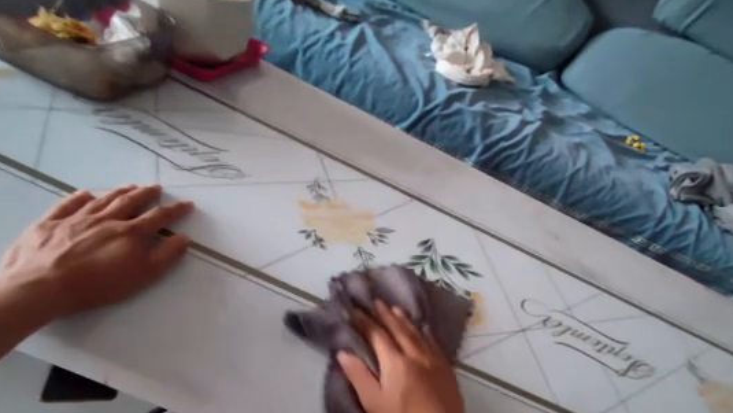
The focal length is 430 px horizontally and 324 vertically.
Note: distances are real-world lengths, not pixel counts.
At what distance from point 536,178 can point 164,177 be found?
2.558 ft

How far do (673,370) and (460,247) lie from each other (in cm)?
36.9

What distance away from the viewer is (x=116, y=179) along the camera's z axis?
18.01 inches

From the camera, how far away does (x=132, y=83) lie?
1.856 feet

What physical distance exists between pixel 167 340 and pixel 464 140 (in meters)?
0.846

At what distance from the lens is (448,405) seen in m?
0.311

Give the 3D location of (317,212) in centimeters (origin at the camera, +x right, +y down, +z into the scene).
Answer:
(-5.7, 1.5, 51.7)

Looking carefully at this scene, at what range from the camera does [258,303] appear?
1.276ft

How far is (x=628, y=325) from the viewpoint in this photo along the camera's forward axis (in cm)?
53.7

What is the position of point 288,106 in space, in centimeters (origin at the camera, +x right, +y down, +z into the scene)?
(-11.1, -18.0, 70.1)

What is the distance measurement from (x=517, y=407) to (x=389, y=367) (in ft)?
0.563

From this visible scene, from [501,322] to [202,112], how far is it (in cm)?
49.3

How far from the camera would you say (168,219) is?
0.421 metres

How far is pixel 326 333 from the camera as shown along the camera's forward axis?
1.141 ft

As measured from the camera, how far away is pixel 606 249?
0.662 metres

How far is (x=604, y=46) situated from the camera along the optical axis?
1.363m

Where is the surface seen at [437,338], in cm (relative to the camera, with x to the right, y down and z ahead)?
(7.3, 17.9, 40.8)

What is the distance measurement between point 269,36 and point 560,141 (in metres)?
0.695
